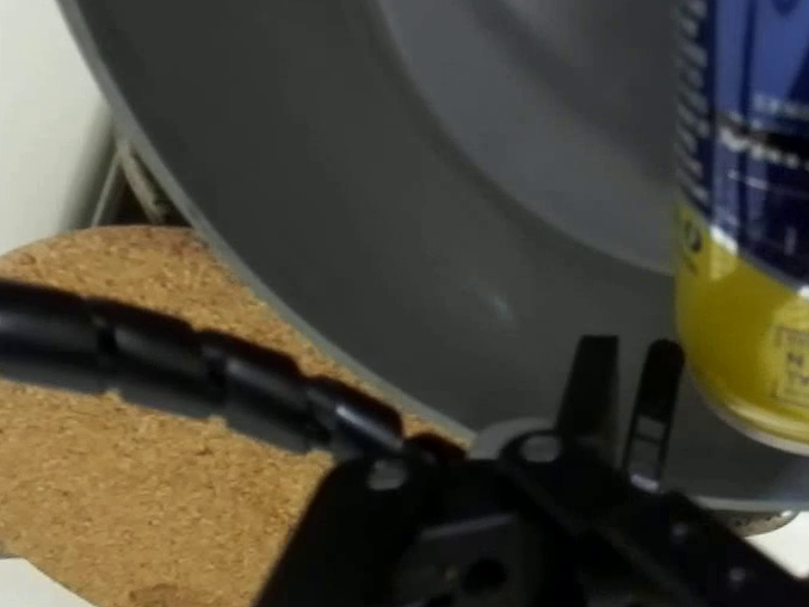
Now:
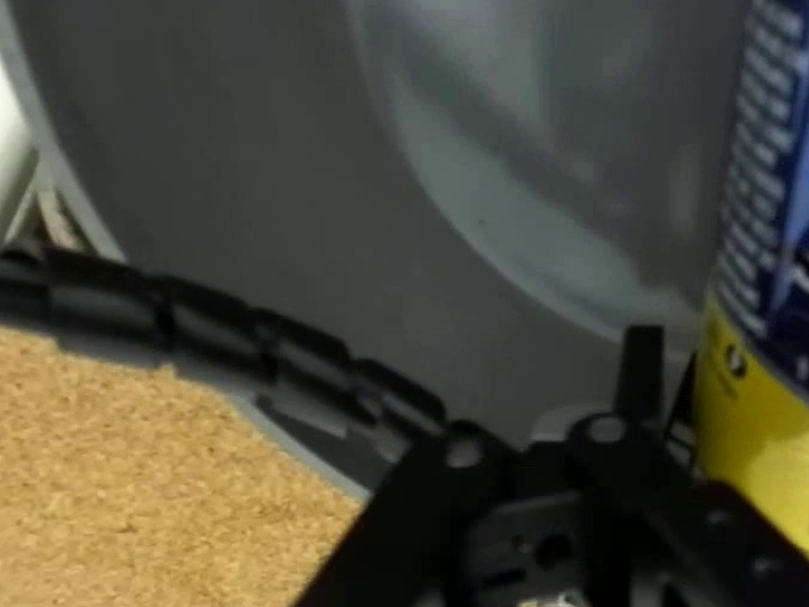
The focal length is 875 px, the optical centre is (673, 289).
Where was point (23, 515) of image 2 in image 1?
[118, 439]
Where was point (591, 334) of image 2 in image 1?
[596, 250]
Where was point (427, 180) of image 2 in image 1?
[435, 105]
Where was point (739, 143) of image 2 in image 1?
[672, 22]
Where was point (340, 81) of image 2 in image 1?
[349, 12]
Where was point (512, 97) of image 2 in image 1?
[504, 21]
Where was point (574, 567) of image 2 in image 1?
on the gripper
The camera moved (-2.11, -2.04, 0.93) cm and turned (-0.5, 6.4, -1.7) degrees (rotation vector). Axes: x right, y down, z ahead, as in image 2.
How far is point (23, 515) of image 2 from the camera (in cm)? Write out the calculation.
Same point in image 1: (118, 439)
Lens distortion: small
Without the rotation = (118, 439) rotated by (0.5, -6.4, 1.7) degrees = (-34, 424)
Disparity in y = 424 - 515 = -91 px
Pixels from centre = 424 - 289 = 135 px
Depth = (focal length × move down - pixels from centre × move ahead) / disparity = (875 × (-2.04) - 135 × 0.93) / (-91) = (-1785 - 125.55) / (-91) = -1910.55 / (-91) = 21.0 cm
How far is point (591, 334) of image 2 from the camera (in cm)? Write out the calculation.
Same point in image 1: (596, 250)
Lens distortion: small
Without the rotation = (596, 250) rotated by (0.5, -6.4, 1.7) degrees = (497, 238)
Disparity in y = 238 - 334 = -96 px
Pixels from centre = 238 - 289 = -51 px
Depth = (focal length × move down - pixels from centre × move ahead) / disparity = (875 × (-2.04) - (-51) × 0.93) / (-96) = (-1785 - (-47.43)) / (-96) = -1737.57 / (-96) = 18.1 cm
